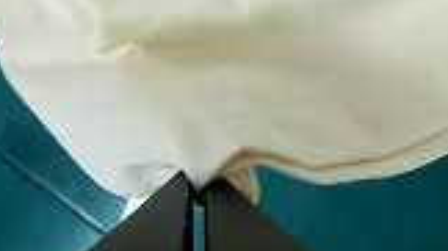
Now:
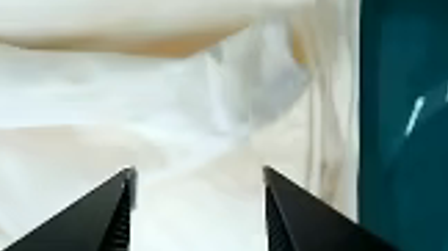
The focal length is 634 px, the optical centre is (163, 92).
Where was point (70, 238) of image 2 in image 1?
on the gripper
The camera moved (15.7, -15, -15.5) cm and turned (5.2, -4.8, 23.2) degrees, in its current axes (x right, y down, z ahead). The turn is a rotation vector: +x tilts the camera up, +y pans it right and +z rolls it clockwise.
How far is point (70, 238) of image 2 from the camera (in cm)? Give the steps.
Match in image 1: it moves with the camera, so can't triangulate
Estimated depth ≈ 12.1 cm
